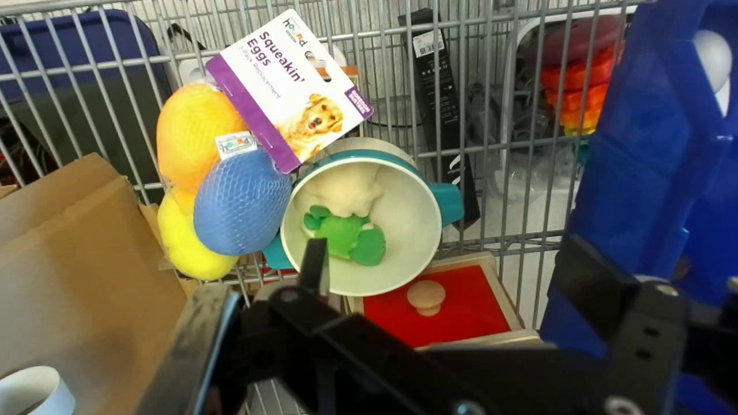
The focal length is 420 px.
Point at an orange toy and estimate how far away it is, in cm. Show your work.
Pixel: (198, 117)
Endpoints: (161, 171), (224, 93)
Size in pixels = sqrt((224 - 161)**2 + (171 - 93)**2) = 100 px
Real size ~ 7.3 cm
Distance from the camera = focal length * real size / size in pixels = 420 * 7.3 / 100 = 30.7 cm
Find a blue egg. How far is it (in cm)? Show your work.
Pixel: (244, 191)
Endpoints: (222, 254), (260, 147)
Size in pixels = sqrt((260 - 222)**2 + (254 - 147)**2) = 114 px
Real size ~ 7.8 cm
Distance from the camera = focal length * real size / size in pixels = 420 * 7.8 / 114 = 28.7 cm
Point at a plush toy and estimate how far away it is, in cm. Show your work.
Pixel: (206, 266)
Endpoints: (162, 201), (218, 278)
Size in pixels = sqrt((218 - 162)**2 + (278 - 201)**2) = 95 px
Real size ~ 7.4 cm
Distance from the camera = focal length * real size / size in pixels = 420 * 7.4 / 95 = 32.7 cm
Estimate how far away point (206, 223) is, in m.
0.281
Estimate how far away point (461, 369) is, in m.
0.087
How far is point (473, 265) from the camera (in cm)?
40.2
